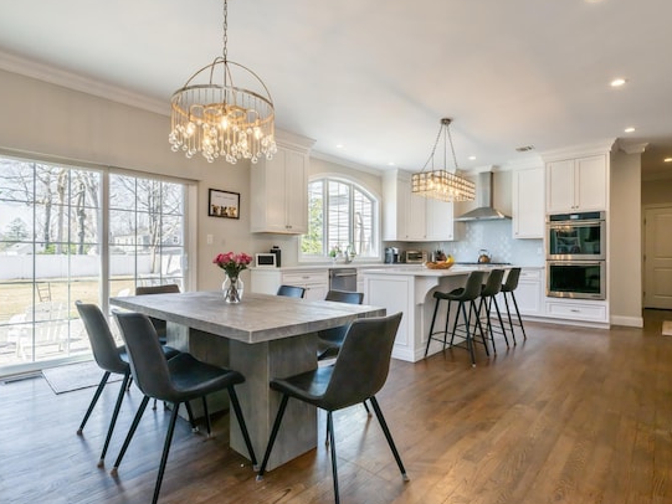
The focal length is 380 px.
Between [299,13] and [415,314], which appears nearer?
[299,13]

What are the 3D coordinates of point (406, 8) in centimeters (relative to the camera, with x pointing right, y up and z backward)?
(45, 155, -242)

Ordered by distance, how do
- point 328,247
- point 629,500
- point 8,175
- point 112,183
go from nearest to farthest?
point 629,500, point 8,175, point 112,183, point 328,247

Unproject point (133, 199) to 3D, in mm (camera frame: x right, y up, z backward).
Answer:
(-2117, 552, -3922)

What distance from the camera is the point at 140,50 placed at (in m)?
2.92

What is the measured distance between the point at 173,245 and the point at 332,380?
3.27 metres

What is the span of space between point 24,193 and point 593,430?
15.3 feet

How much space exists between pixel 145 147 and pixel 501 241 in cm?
588

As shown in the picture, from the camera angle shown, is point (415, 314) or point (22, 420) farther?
point (415, 314)

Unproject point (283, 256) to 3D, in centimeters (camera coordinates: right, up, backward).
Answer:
(-77, -6, -554)

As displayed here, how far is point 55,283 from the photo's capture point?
341 centimetres

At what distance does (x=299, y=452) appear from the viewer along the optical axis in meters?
2.03

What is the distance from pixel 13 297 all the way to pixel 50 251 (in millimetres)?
471

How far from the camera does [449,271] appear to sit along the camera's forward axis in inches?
157

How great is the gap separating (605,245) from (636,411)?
3401 millimetres

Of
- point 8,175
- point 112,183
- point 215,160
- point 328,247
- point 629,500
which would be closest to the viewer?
point 629,500

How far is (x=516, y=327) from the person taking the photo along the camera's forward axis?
218 inches

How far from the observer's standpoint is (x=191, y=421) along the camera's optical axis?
2.33m

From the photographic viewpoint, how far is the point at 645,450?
2141mm

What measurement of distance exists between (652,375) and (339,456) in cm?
311

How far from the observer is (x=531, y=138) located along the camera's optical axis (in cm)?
520

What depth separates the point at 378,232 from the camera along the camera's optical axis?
7.23 meters

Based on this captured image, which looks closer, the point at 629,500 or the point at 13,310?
the point at 629,500
